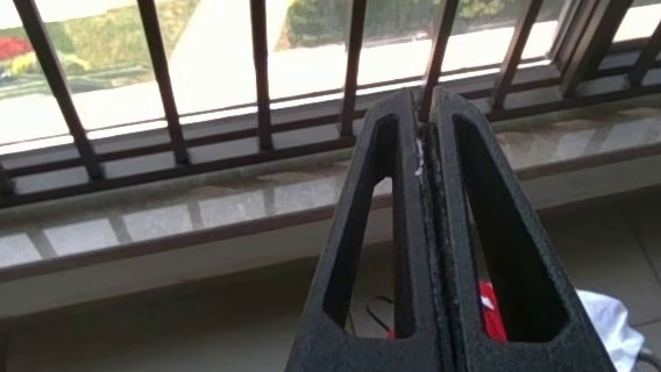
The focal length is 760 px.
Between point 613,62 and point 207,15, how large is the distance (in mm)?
754

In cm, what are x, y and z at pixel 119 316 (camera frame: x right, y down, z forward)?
(-39.2, 24.2, 142.9)

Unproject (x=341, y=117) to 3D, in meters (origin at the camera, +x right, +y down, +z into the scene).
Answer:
(0.019, -0.117, 1.279)

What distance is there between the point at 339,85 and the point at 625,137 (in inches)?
20.98

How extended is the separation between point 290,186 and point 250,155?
3.46 inches

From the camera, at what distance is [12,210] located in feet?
4.049

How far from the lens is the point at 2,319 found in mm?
1380

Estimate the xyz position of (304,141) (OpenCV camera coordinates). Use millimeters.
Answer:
(-43, -77, 1266)

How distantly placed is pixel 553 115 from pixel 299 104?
0.471m

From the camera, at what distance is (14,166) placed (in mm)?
1202

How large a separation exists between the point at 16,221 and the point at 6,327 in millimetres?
271

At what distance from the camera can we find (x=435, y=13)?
48.22 inches

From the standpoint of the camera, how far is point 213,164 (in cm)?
124.2

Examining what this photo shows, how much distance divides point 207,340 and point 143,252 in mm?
264

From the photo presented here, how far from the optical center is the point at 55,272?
1.242m

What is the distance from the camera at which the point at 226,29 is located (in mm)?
1123

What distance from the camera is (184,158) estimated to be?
123.9 cm

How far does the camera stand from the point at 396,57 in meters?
1.289
